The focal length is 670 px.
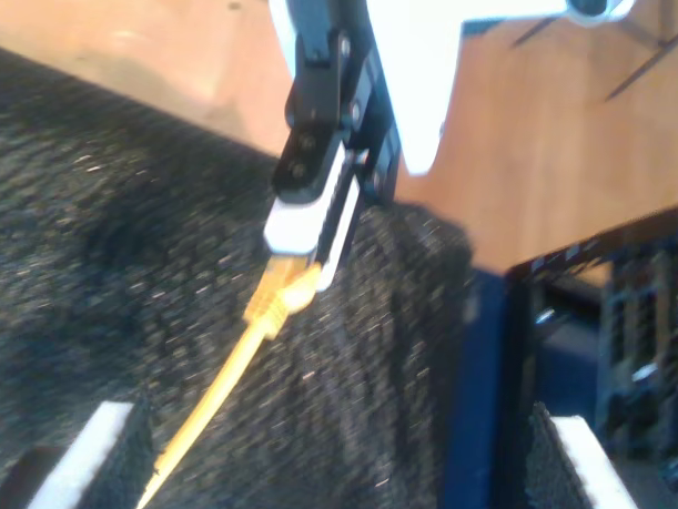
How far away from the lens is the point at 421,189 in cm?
144.6

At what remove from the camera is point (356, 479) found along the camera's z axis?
522 mm

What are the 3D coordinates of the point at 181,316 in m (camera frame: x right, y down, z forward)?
(-0.111, 0.044, 0.479)

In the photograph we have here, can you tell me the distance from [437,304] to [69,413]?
0.31 meters

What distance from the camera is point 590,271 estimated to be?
2.140ft

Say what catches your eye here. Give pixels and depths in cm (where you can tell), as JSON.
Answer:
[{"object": "plug", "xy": [281, 292]}, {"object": "cable", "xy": [223, 385]}, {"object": "mat", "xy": [83, 209], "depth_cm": 46.2}]

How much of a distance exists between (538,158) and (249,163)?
1.24 m

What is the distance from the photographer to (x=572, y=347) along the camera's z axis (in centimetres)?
65.7

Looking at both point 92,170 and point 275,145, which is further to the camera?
point 275,145

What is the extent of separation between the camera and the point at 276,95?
26.89 inches

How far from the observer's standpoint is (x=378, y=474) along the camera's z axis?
0.53m

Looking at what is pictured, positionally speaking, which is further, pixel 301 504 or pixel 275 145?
pixel 275 145

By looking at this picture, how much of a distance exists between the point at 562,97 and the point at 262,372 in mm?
1458

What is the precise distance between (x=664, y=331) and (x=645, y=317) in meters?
0.03

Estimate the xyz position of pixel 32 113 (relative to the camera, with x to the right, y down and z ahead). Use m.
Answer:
(-0.206, -0.095, 0.460)

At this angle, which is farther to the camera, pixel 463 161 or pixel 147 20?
pixel 463 161

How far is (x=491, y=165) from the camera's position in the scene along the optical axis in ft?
5.09

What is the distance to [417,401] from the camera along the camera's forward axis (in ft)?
1.84
